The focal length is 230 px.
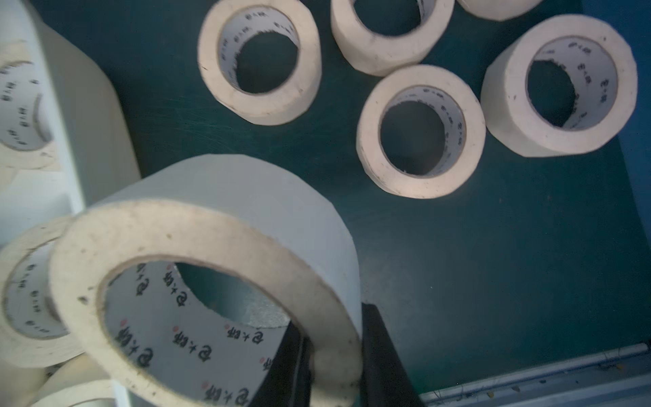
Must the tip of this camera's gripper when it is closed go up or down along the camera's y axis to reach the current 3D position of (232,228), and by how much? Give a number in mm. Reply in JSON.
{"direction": "up", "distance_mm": 44}

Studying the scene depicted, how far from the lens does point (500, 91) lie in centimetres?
21.0

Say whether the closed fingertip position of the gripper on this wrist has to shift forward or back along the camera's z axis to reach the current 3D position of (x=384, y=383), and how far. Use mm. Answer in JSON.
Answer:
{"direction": "back", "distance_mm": 38}

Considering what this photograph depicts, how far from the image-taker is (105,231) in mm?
59

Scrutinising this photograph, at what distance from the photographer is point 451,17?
0.246 m

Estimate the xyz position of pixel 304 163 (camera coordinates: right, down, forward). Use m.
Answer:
(-0.021, -0.035, 0.253)

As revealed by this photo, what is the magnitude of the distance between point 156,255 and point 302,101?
0.656ft

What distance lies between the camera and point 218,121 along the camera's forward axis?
0.255m

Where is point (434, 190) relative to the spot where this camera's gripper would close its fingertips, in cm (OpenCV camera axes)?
(10.1, -5.7, 11.5)

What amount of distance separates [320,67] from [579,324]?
37.4 cm

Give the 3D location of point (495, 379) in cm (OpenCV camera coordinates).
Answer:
(18.8, 18.4, 24.8)

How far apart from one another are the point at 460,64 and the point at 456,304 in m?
0.242

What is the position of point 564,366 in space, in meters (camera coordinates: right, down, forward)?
(0.259, 0.169, 0.245)

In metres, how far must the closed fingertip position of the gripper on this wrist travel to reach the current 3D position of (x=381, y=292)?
0.175

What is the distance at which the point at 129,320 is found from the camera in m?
0.088

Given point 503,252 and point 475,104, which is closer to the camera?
point 475,104

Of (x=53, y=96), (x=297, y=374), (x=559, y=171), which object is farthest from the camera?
(x=559, y=171)

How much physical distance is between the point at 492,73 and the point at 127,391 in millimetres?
403

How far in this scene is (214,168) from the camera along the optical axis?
70 mm

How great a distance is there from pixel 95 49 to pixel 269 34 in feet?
0.655

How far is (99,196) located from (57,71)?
9.4 cm

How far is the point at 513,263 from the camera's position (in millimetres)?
245

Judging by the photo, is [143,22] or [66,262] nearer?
[66,262]

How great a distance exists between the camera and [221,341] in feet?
0.373

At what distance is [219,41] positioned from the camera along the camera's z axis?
0.730 feet

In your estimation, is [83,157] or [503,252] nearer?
[83,157]

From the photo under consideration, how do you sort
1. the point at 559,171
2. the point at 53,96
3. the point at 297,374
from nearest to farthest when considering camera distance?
1. the point at 297,374
2. the point at 53,96
3. the point at 559,171
